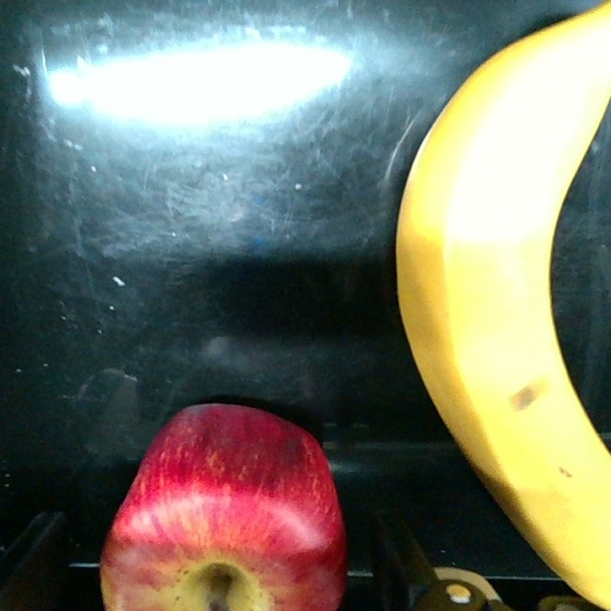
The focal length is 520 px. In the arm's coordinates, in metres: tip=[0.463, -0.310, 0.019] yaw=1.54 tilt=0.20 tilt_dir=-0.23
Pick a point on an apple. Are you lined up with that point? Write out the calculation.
Apple: pixel (223, 516)
Spot straight below the gripper: (223, 522)
Offset right in the image ≈ 0.004 m
Offset up in the image ≈ 0.027 m
Image right, in the arm's axes = (cos(yaw), sin(yaw)) = (cos(1.54), sin(1.54)) = (0.031, 1.000)
Image up, in the arm's axes = (-sin(yaw), cos(yaw)) = (-1.000, 0.031)
Move = offset right × image right + offset up × image up = 0.004 × (0.031, 1.000) + 0.027 × (-1.000, 0.031) = (-0.027, 0.005) m
Target = tip + move = (0.463, -0.310) + (-0.027, 0.005) = (0.436, -0.305) m
Distance to move = √((-0.027)² + 0.005²) = 0.027 m
Lined up (within 0.02 m)? 0.027 ≥ 0.02, so no
